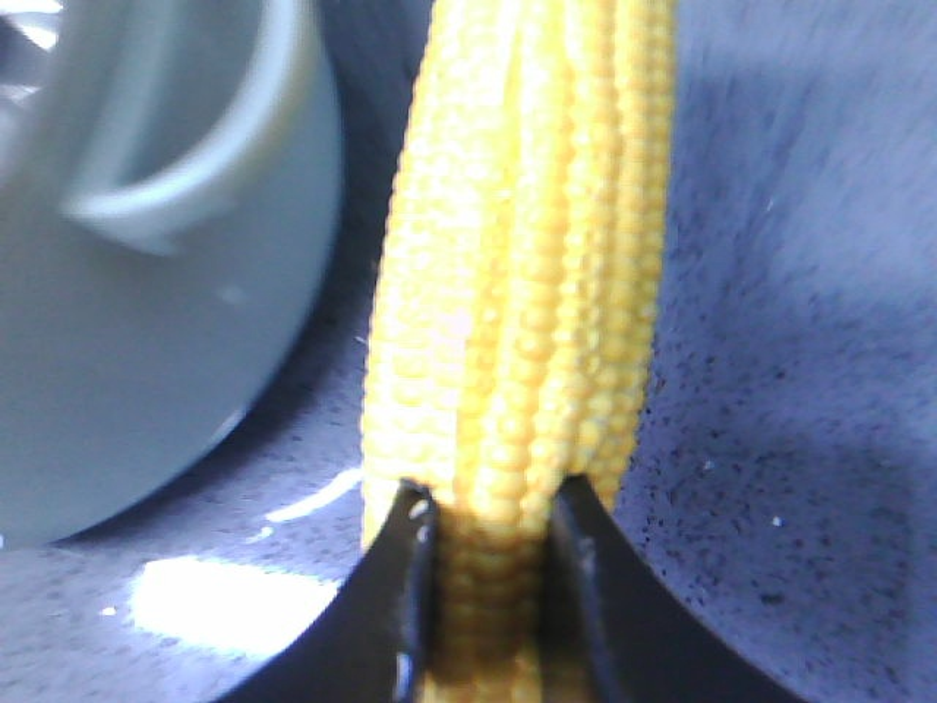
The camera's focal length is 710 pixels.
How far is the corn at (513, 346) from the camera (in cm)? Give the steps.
Real size ≈ 4.0 cm
Endpoints: (372, 329), (645, 362)
Size in pixels = √((645 - 372)² + (362 - 329)²) = 275 px
Depth = focal length · real size / size in pixels = 710 · 4.0 / 275 = 10.3 cm
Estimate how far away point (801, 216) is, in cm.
23.4
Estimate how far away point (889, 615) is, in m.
0.20
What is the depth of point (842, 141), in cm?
23.6
